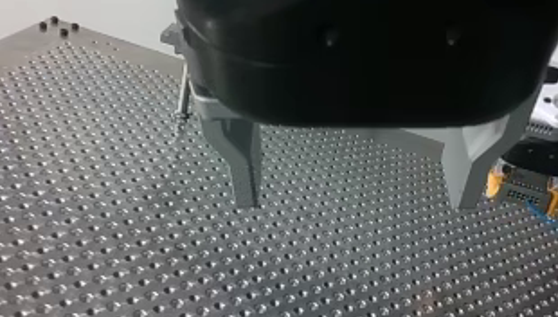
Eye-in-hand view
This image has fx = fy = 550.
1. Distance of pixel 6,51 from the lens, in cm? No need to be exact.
approximately 68 cm
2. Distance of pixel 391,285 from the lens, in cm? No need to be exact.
approximately 49 cm
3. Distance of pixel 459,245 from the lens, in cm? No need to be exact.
approximately 56 cm
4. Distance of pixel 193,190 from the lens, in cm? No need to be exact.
approximately 54 cm
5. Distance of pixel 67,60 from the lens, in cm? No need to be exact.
approximately 70 cm
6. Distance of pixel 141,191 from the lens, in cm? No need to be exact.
approximately 52 cm
